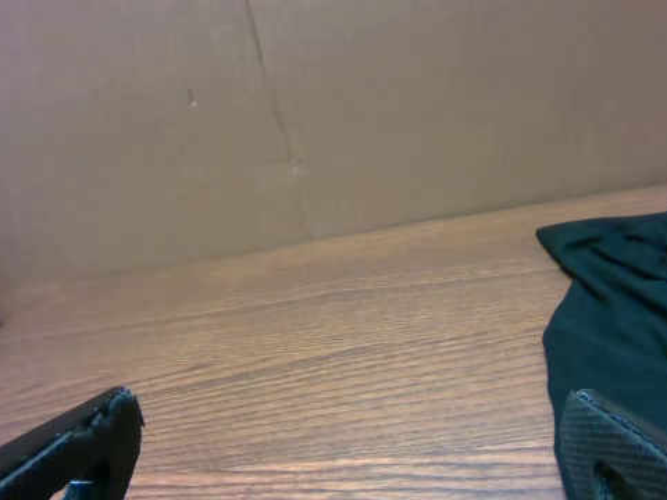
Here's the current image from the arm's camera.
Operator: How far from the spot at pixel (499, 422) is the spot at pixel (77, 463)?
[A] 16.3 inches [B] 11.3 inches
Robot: [B] 11.3 inches
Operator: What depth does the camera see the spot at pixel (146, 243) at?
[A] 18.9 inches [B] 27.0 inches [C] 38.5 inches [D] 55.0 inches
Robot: [B] 27.0 inches
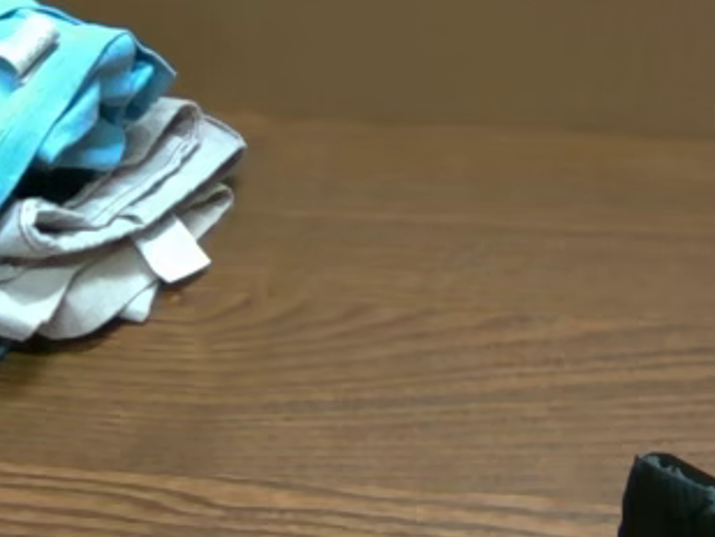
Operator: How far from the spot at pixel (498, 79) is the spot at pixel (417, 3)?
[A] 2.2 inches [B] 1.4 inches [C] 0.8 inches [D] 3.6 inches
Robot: [D] 3.6 inches
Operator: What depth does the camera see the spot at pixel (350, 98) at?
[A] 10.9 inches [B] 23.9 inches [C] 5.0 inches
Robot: [B] 23.9 inches
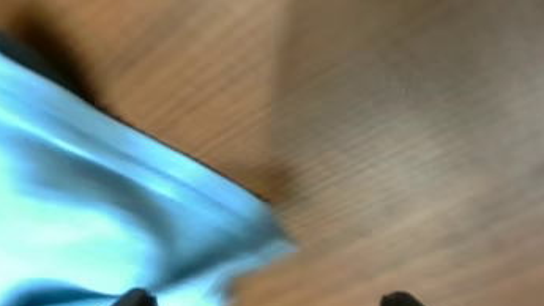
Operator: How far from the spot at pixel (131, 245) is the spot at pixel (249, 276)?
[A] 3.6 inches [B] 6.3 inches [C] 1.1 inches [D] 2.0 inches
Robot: [D] 2.0 inches
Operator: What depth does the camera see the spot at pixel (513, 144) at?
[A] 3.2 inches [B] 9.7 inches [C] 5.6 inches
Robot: [C] 5.6 inches
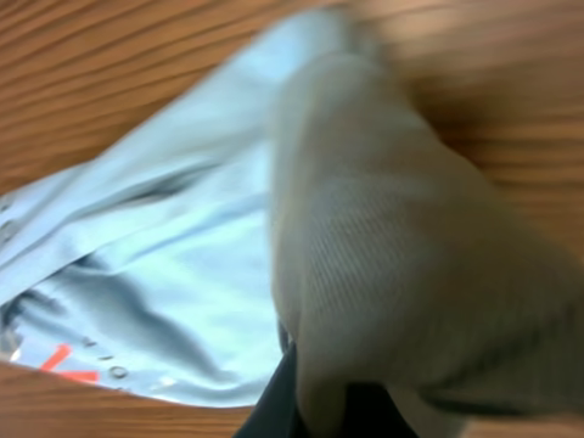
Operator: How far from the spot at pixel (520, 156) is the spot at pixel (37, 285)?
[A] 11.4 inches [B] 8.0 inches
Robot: [A] 11.4 inches
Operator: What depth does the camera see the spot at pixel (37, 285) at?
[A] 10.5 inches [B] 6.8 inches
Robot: [A] 10.5 inches
